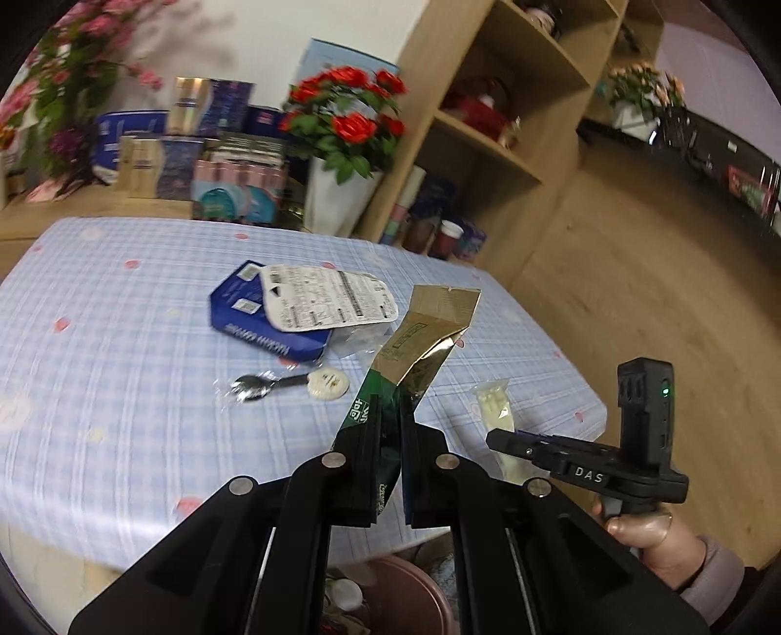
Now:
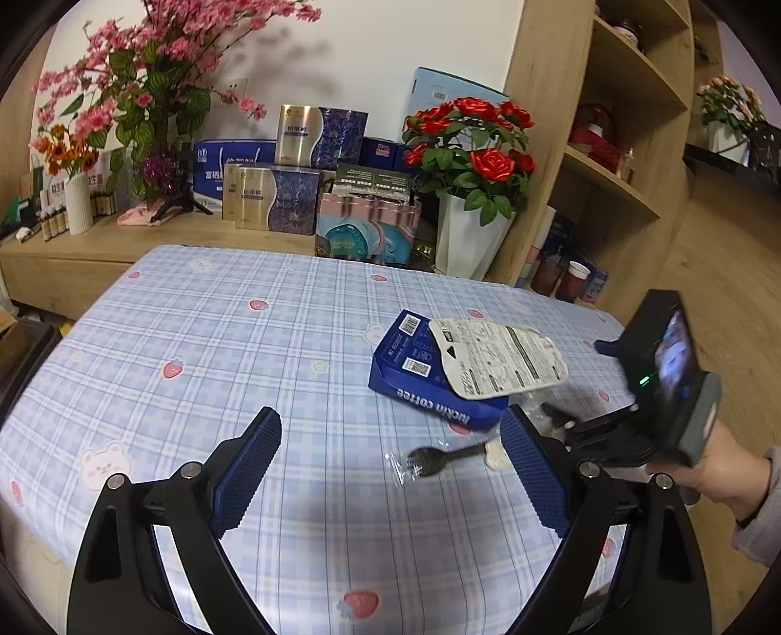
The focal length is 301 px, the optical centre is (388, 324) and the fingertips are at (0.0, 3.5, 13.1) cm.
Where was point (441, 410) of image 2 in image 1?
[264, 343]
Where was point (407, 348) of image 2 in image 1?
[242, 291]
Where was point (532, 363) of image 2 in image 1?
[358, 302]
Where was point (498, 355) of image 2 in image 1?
[324, 295]
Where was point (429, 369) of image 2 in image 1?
[258, 307]
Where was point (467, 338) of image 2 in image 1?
[295, 280]
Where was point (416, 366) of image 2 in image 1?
[246, 305]
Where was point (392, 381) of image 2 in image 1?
[222, 318]
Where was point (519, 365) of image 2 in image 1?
[343, 303]
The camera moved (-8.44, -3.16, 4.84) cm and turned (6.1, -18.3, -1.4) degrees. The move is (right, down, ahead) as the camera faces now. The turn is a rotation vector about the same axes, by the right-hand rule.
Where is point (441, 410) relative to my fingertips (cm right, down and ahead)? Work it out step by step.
Match in image 1: (264, 343)
Lens distortion: too large to triangulate
Depth: about 28.0 cm
Right of the camera: about 5.1 cm
Down from the camera: about 8.3 cm
From the fingertips = (right, down, depth) - fingertips = (5.1, 8.3, 28.0) - (0.0, 3.5, 13.1) = (5.1, 4.8, 14.9) cm
Is that point where the fingertips would close? no
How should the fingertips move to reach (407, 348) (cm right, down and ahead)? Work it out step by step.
Match in image 1: (242, 291)
Lens distortion: too large to triangulate
Depth: about 33.2 cm
Right of the camera = (x - centre x) * depth / focal length = (407 - 388) * 33.2 / 301 = 2.1 cm
Down from the camera = (y - centre y) * depth / focal length = (348 - 324) * 33.2 / 301 = 2.6 cm
From the fingertips = (right, down, depth) - fingertips = (2.1, 2.6, 33.2) - (0.0, 3.5, 13.1) = (2.1, -0.9, 20.1) cm
Is that point where the fingertips would close? no
